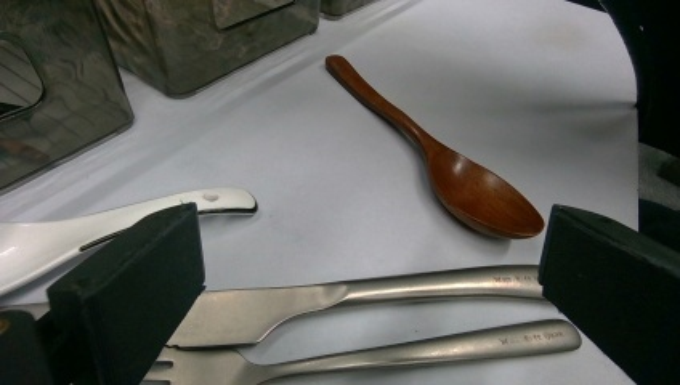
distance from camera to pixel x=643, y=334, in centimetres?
It's about 6.1 centimetres away.
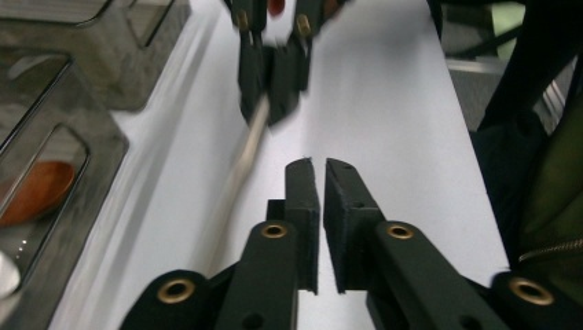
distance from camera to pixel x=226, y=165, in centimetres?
It's about 21.4 centimetres away.
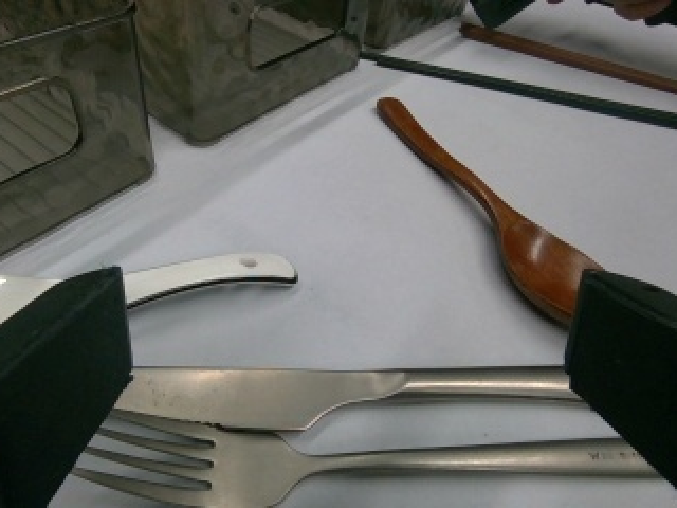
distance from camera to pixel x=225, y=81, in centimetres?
It's about 22.2 centimetres away.
